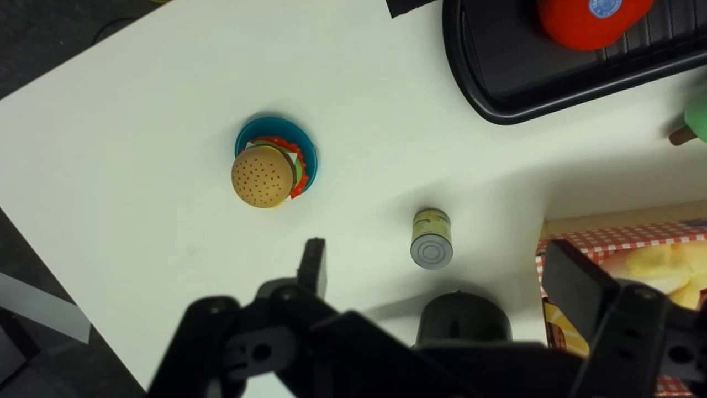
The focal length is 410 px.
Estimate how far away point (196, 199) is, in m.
0.517
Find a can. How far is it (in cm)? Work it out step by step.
Position in the image: (431, 247)
Edge pixels: (412, 239), (450, 239)
Size in the image = 450 − 412 = 38 px
Actual size ≈ 3.9 cm
Depth = focal length × actual size / size in the image = 410 × 3.9 / 38 = 42.1 cm
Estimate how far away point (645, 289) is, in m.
0.116
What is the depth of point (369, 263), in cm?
51.4
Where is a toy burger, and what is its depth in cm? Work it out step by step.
Position in the image: (273, 170)
Edge pixels: (274, 117), (274, 207)
Size in the image = 207 − 117 = 90 px
Actual size ≈ 9.9 cm
Depth = focal length × actual size / size in the image = 410 × 9.9 / 90 = 45.1 cm
